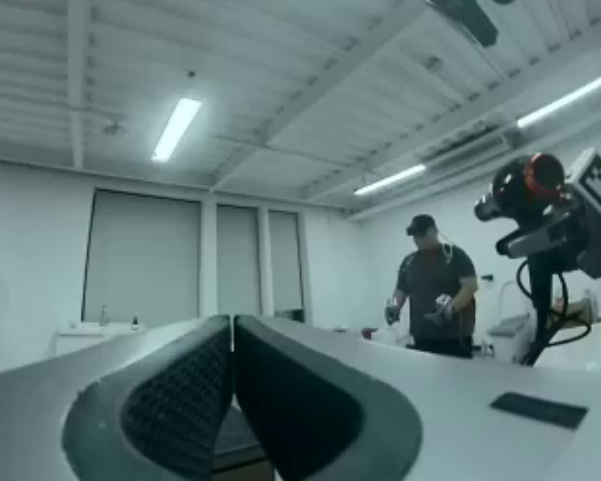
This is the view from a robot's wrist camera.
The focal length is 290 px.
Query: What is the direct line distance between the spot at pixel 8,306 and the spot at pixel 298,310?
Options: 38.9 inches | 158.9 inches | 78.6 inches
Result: 158.9 inches
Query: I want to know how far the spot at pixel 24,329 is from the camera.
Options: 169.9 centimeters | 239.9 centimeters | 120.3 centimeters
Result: 239.9 centimeters
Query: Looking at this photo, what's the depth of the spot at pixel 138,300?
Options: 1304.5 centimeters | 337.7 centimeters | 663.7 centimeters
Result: 337.7 centimeters
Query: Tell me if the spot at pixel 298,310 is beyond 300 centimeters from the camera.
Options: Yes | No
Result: Yes
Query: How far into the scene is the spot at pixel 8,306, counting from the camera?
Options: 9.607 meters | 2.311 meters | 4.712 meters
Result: 2.311 meters
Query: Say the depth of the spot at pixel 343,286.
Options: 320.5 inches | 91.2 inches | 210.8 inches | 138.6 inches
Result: 210.8 inches
